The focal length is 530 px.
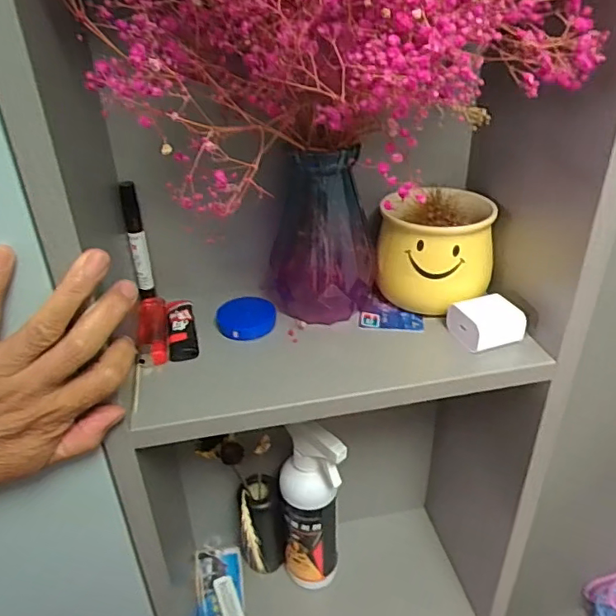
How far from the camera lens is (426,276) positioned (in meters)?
0.428

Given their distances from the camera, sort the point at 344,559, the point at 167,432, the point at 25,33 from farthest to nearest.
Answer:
the point at 344,559, the point at 167,432, the point at 25,33

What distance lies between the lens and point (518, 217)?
435 mm

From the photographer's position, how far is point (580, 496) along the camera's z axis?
1170 mm

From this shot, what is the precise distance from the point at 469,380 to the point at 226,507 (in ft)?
1.390

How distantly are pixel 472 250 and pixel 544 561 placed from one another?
3.298 ft

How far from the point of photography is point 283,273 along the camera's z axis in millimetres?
436

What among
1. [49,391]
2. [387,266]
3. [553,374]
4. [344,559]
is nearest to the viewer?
[49,391]

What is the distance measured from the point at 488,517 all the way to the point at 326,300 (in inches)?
12.26

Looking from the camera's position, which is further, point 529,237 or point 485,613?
point 485,613

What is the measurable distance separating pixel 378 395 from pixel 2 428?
239 millimetres

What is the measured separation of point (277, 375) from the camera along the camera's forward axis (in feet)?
1.406

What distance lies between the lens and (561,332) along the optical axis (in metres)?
0.395

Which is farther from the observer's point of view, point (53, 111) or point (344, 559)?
point (344, 559)

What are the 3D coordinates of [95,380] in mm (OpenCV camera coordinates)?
(-122, 41, 304)

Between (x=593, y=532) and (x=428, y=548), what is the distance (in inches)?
22.46

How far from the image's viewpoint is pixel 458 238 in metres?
0.423

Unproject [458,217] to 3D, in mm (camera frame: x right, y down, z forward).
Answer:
(127, -76, 450)

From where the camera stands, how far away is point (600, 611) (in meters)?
1.063

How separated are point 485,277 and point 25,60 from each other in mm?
367

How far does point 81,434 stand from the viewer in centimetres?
32.4

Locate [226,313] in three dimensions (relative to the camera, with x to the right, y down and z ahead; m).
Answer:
(-0.070, 0.004, 0.456)

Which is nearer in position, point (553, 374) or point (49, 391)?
point (49, 391)
